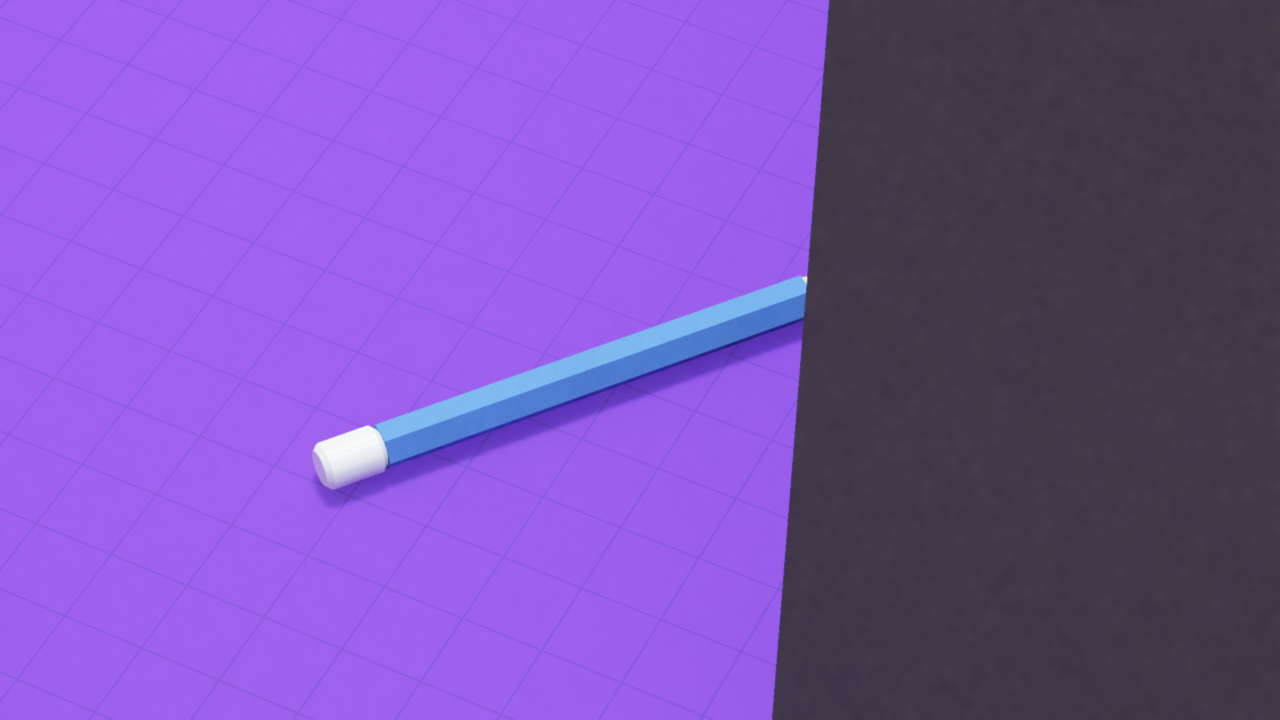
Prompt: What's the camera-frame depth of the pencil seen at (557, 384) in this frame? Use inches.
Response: Approximately 26.3 inches.

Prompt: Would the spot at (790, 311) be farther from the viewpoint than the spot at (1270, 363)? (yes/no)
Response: Yes.

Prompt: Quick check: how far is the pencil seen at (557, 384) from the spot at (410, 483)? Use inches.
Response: Approximately 1.2 inches.

